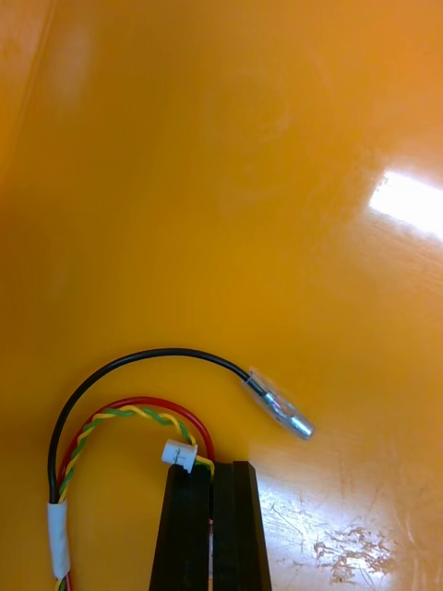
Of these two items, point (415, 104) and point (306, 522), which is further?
point (306, 522)

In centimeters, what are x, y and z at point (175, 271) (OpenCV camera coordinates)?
(-0.9, -0.6, 9.0)

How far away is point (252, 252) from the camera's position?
0.09 meters

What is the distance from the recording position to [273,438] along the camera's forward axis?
3.93 inches

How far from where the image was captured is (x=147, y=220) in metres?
0.09

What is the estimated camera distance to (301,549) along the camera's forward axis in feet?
0.35

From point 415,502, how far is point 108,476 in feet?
0.29

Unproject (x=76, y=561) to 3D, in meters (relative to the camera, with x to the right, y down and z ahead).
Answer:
(-0.040, 0.077, 0.104)

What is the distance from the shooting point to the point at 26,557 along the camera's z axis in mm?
103

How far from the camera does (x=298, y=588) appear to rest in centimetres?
11.0

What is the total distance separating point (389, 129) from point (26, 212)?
0.09m

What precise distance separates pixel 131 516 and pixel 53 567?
26mm

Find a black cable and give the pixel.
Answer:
(149, 355)

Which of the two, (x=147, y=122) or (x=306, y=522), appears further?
(x=306, y=522)

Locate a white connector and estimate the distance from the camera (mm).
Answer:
(180, 454), 96 mm

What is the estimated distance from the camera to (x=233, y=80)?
8.2 cm

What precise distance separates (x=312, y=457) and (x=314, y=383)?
0.02m

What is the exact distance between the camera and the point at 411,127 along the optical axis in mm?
86
